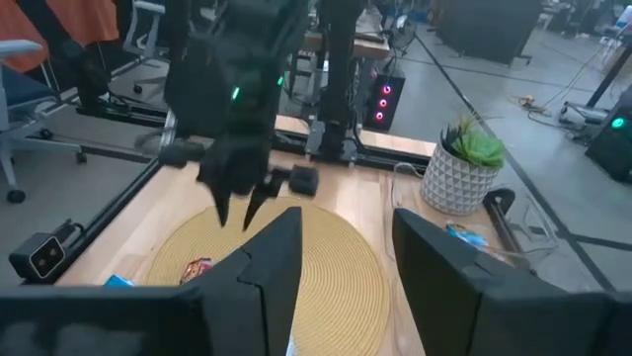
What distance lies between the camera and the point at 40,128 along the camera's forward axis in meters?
2.039

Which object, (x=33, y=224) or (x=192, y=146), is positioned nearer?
(x=192, y=146)

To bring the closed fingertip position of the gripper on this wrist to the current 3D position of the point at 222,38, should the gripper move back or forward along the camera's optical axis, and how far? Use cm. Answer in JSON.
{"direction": "forward", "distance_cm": 15.6}

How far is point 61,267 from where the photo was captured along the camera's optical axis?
44.9 cm

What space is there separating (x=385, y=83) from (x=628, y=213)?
2140mm

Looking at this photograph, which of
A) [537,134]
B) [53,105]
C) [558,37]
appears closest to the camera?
[53,105]

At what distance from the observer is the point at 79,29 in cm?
257.3

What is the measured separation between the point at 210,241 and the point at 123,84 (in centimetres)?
307.0

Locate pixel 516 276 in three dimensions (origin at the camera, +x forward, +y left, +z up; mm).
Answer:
(64, -41, -20)

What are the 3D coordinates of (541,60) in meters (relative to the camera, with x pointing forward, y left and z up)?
(4.884, -3.496, 1.772)

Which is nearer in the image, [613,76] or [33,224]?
[33,224]

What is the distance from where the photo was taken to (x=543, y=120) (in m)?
3.840

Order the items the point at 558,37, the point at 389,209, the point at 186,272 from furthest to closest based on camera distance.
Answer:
1. the point at 558,37
2. the point at 389,209
3. the point at 186,272

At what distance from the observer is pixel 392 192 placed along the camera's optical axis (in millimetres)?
716

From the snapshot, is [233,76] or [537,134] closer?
[233,76]

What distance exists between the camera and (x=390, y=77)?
2.673 meters

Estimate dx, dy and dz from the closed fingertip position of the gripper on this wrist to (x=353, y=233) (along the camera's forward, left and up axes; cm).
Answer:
(48.1, -6.0, -8.8)

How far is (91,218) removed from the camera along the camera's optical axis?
0.533 m

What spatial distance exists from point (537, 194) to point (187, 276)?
2.810 metres

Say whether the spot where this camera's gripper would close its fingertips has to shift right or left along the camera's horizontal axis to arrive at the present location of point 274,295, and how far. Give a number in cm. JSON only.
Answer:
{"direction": "left", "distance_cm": 2.0}

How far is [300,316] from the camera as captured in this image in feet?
1.458

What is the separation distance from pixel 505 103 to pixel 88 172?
15.169 feet

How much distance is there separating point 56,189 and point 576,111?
5147mm

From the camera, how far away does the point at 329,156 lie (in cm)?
76.4

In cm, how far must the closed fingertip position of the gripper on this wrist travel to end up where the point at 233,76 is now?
20.3

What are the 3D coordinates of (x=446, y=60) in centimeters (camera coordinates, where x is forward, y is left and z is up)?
(530.1, -219.6, 191.5)

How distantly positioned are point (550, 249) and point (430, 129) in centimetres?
283.6
